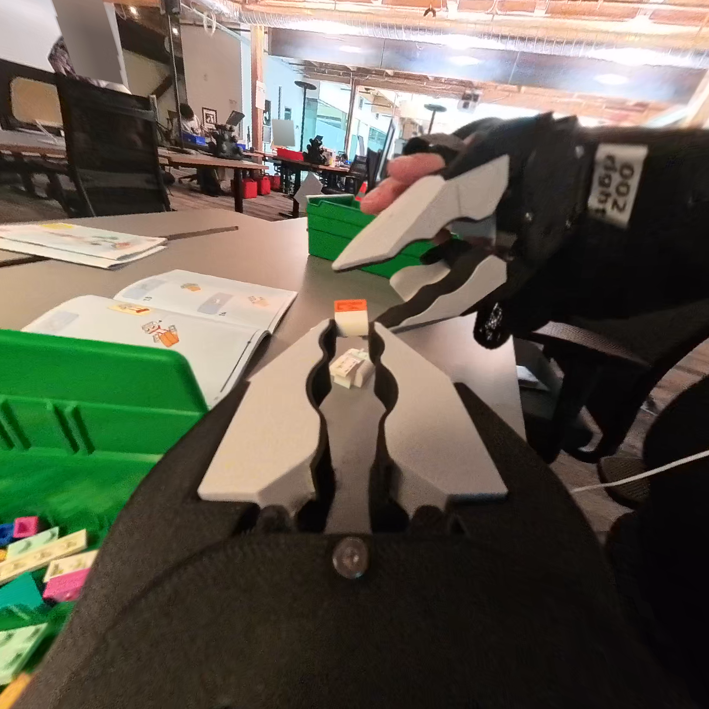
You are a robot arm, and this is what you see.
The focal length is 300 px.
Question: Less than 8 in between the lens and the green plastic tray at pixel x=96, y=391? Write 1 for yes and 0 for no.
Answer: 1

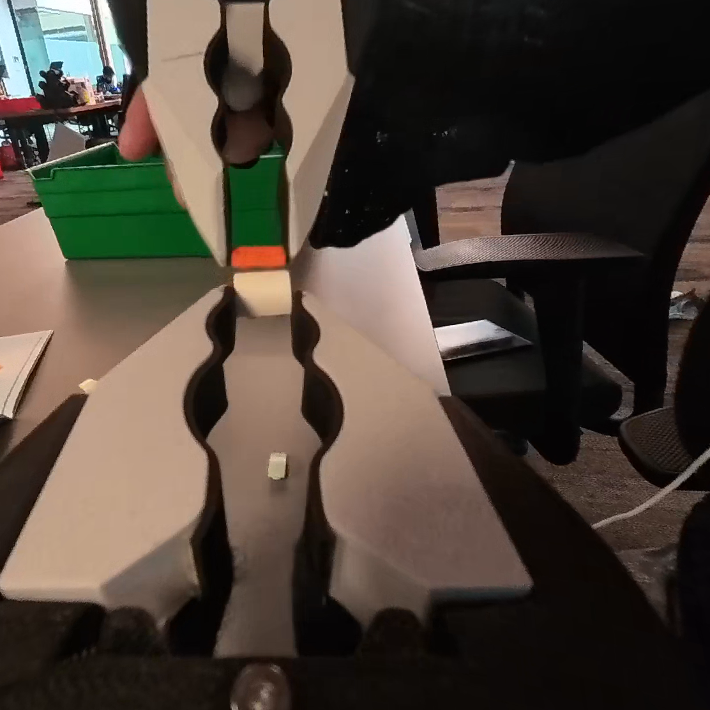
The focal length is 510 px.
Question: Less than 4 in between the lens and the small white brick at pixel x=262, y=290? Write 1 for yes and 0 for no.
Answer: 0

